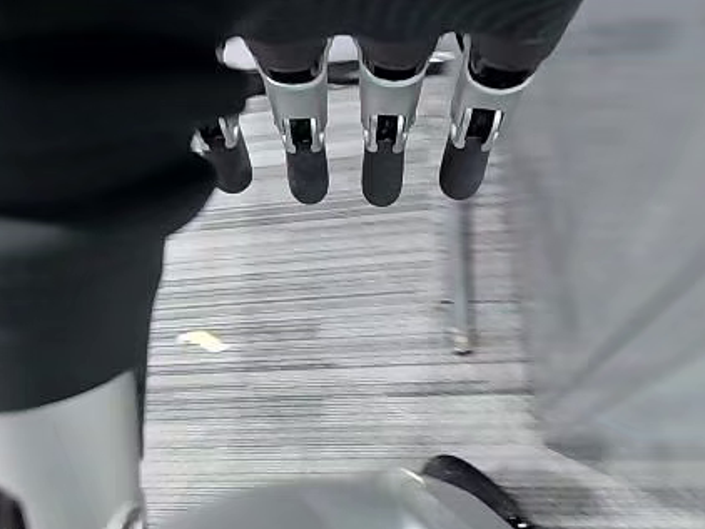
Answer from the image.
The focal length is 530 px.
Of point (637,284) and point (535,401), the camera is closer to point (637,284).
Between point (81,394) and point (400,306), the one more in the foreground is point (81,394).
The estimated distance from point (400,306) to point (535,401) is 203 millimetres.
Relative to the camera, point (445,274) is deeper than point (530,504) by 134 millimetres.
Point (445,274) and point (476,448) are 225 millimetres apart.
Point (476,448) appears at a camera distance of 603 millimetres.
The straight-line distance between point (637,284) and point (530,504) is 375 millimetres.
